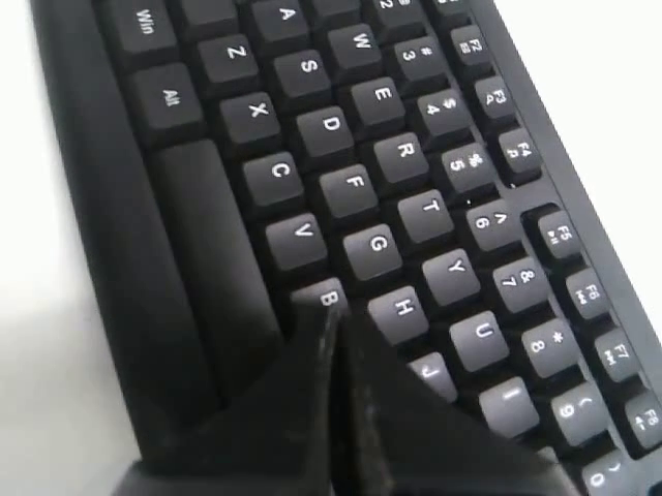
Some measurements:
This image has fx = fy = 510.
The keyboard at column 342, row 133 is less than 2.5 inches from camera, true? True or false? false
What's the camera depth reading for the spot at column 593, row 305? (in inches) 6.0
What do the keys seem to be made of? Black plastic
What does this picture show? A black computer keyboard with white lettering lies at an angle on a white surface, with a dark, blurry gripper in front of it at the bottom.
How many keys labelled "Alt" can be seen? There is one key labelled "Alt" in view.
